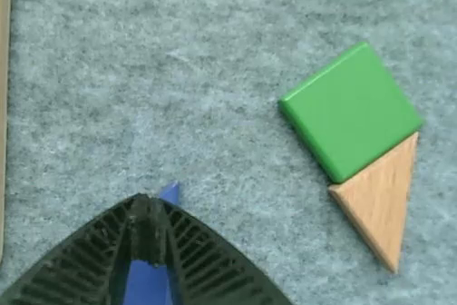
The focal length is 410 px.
What gripper opening do I need for the green square block, in millimetres?
About 36 mm

Checking: how far is the bare wooden triangle at (373, 197) from my camera right now, in millimetres?
About 135 mm

How far do you reckon the bare wooden triangle at (373, 197) is from the green square block at (351, 113), in millimetres?
About 29 mm

